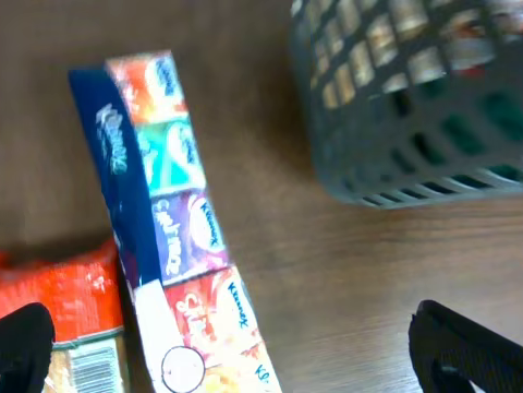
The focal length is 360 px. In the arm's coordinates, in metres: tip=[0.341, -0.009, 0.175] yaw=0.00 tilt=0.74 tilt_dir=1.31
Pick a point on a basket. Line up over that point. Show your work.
Basket: at (445, 81)
Where the gripper would land: (190, 304)
Offset right in the image ~ 0.101 m
Offset up in the image ~ 0.103 m
Image right, in the arm's axes = (cos(yaw), sin(yaw)) = (cos(0.00), sin(0.00)) = (1.000, 0.000)
Image up, in the arm's axes = (-sin(yaw), cos(yaw)) = (0.000, 1.000)
Move = offset right * image right + offset up * image up = 0.101 * (1.000, 0.000) + 0.103 * (0.000, 1.000) = (0.101, 0.103) m
Goal = tip + move = (0.341, -0.009) + (0.101, 0.103) = (0.442, 0.094) m
Length of the move = sqrt(0.101**2 + 0.103**2) = 0.144 m
Lined up before the move (within 0.02 m)? 0.144 >= 0.02, so no
